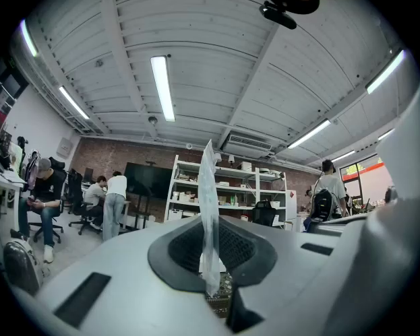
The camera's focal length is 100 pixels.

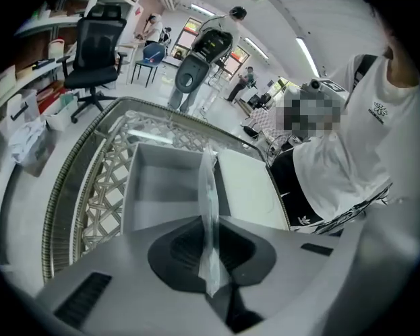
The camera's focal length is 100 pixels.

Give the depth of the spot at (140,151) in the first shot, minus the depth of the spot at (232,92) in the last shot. -0.59 m
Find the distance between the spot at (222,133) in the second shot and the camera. ~0.39 m
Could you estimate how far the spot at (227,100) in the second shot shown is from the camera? ~3.66 m
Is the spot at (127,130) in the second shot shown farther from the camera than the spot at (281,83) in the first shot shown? no
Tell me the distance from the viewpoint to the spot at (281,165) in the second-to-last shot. ~3.32 m
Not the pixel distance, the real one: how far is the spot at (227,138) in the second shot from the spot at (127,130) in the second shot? ~0.33 m
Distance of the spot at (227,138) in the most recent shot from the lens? ~0.40 m
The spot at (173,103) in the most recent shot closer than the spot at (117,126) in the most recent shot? no
